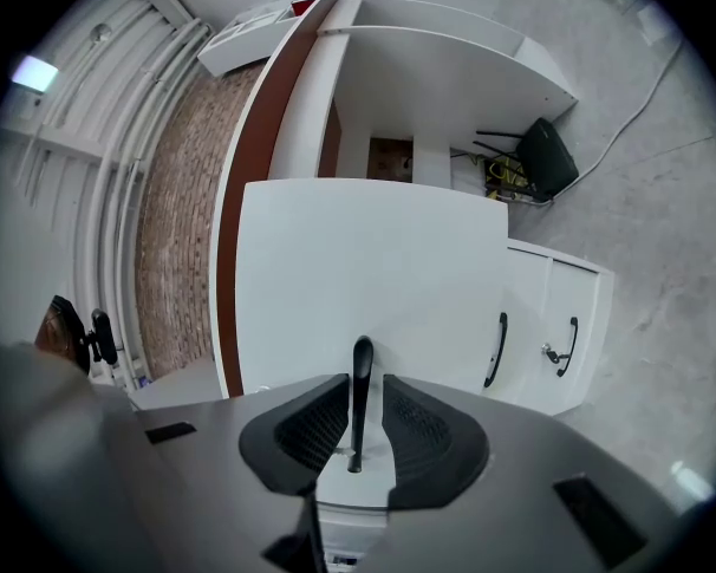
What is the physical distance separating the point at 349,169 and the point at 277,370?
0.699 m

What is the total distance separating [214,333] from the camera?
0.176 meters

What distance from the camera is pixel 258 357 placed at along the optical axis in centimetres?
11.7

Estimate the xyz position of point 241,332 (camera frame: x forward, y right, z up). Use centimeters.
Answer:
(11.8, -8.7, -3.4)

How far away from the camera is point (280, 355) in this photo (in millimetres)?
115

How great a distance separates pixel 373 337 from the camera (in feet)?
0.320

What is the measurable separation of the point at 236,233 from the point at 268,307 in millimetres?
143

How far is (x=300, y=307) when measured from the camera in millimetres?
115

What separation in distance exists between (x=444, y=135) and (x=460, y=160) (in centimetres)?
14.7

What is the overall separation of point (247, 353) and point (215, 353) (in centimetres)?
11.4

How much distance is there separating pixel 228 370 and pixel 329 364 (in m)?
0.173

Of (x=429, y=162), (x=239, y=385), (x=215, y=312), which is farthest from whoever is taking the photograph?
(x=429, y=162)

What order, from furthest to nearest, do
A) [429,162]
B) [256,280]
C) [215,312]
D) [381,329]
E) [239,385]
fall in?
[429,162]
[239,385]
[215,312]
[256,280]
[381,329]

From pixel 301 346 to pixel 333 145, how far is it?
2.121 ft

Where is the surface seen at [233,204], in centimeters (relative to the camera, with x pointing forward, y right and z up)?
(17.9, -14.9, 9.7)

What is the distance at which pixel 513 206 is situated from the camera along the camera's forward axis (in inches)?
20.46

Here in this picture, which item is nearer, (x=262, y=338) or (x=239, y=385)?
(x=262, y=338)

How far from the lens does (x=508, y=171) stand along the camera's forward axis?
514 mm

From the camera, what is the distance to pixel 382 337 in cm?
9.7

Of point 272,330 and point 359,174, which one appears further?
point 359,174

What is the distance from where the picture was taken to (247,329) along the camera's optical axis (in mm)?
117

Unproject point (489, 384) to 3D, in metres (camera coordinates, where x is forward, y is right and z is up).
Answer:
(0.199, 0.189, -0.142)

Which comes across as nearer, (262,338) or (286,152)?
(262,338)
